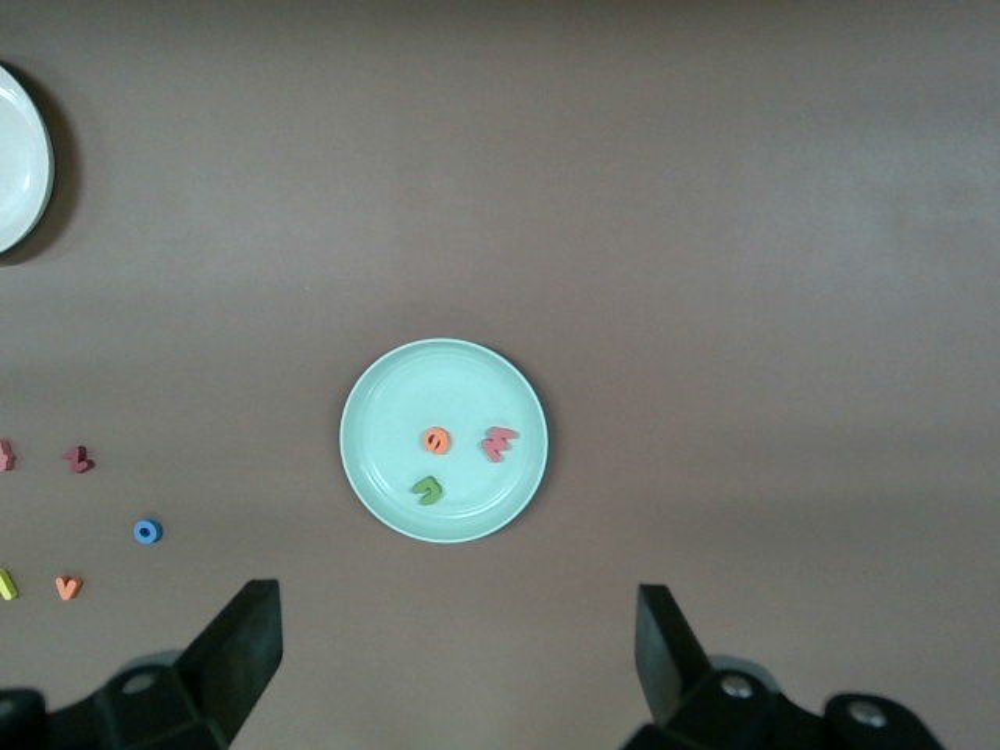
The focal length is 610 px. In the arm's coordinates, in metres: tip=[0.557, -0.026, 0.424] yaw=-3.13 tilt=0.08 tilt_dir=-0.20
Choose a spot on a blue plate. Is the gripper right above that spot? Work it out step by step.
Blue plate: at (457, 386)
Where the gripper would land: (522, 397)
Error right in the image: about -0.063 m
Error up in the image: about 0.011 m
Image right, in the arm's axes = (cos(yaw), sin(yaw)) = (cos(-3.13), sin(-3.13)) = (-1.000, -0.012)
Image up, in the arm's axes = (-sin(yaw), cos(yaw)) = (0.012, -1.000)
Move = error right * image right + error up * image up = -0.063 * (-1.000, -0.012) + 0.011 * (0.012, -1.000) = (0.063, -0.010) m
New position = tip + move = (0.557, -0.026) + (0.063, -0.010) = (0.620, -0.036) m
Distance to move = sqrt(0.063^2 + (-0.010)^2) = 0.064 m
Lined up (within 0.02 m)? 0.064 >= 0.02, so no
